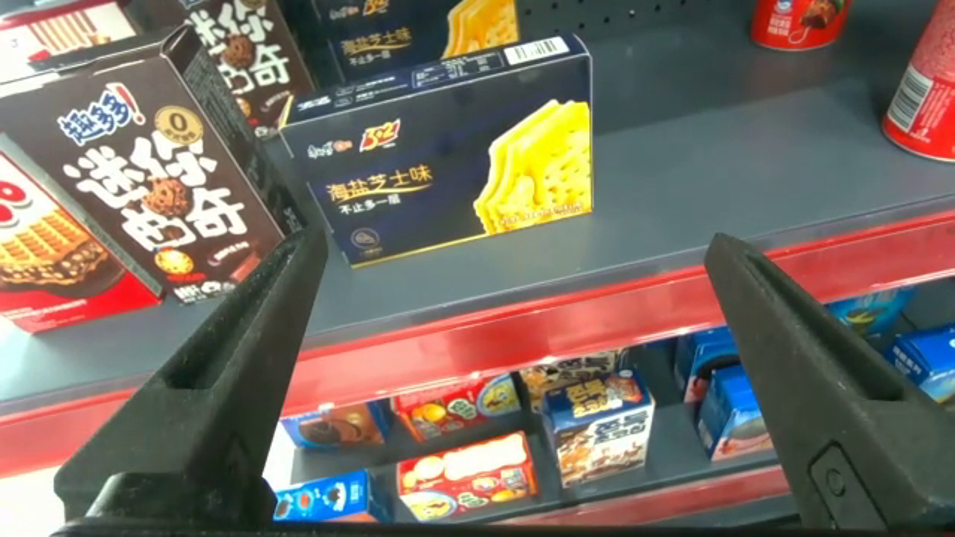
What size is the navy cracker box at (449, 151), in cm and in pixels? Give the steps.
True span ≈ 16.1 cm
Opposite edges: (307, 184), (590, 119)
Apparent span = √((590 − 307)² + (184 − 119)²) = 290 px
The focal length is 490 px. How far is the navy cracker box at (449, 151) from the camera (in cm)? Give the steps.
Distance from the camera = focal length × true span / apparent span = 490 × 16.1 / 290 = 27.2 cm
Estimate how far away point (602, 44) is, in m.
0.46
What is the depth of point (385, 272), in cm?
31.4
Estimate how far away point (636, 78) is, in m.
0.41
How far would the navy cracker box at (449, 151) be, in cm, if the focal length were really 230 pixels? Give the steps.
Distance from the camera = focal length × true span / apparent span = 230 × 16.1 / 290 = 12.8 cm
